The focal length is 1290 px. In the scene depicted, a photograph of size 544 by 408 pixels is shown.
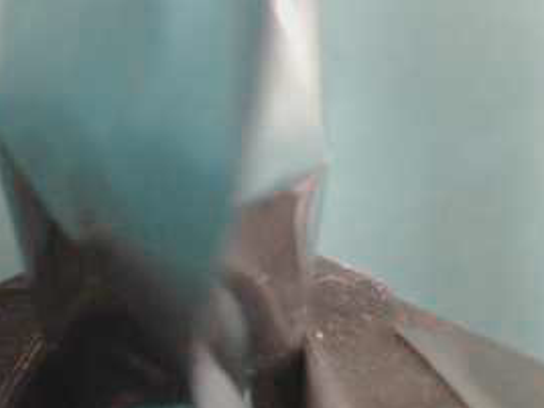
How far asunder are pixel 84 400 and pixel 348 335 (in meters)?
0.027

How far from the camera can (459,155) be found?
0.599 ft

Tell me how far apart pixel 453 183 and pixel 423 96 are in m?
0.015

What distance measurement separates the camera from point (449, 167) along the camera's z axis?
7.14 inches

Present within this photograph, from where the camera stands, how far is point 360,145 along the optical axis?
181 mm

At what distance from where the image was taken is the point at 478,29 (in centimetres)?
19.3

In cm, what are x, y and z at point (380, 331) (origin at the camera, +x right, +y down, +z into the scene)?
(0.9, 1.1, 11.1)

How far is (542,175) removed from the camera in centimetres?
18.2

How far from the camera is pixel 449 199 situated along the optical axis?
0.179 metres

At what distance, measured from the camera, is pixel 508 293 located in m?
0.173

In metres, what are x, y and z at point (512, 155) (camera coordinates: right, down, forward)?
(0.034, -0.007, 0.183)

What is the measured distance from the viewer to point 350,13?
19.2 cm

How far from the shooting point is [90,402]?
11.9cm

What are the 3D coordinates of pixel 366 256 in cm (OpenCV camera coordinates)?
(1.3, 0.7, 17.3)
